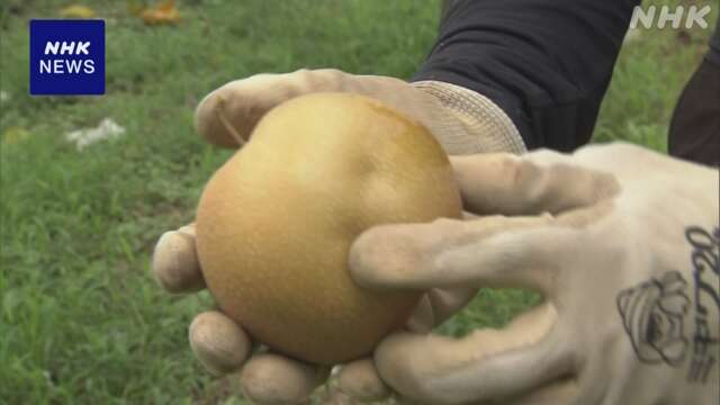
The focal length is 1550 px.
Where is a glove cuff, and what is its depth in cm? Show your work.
Location: (471, 120)
Edge pixels: (410, 83), (521, 153)
Apparent span = sqrt((521 - 410)^2 + (153 - 83)^2) = 131 px
Actual span ≈ 6.2 cm
Depth = focal length * actual span / apparent span = 1550 * 6.2 / 131 = 73.4 cm
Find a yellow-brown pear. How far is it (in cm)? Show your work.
Location: (318, 222)
Edge pixels: (255, 336), (381, 105)
Apparent span = sqrt((381 - 255)^2 + (336 - 105)^2) = 263 px
Actual span ≈ 9.5 cm
Depth = focal length * actual span / apparent span = 1550 * 9.5 / 263 = 56.0 cm
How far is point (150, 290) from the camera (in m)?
0.965
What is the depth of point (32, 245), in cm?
100.6
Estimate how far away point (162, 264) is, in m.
0.612
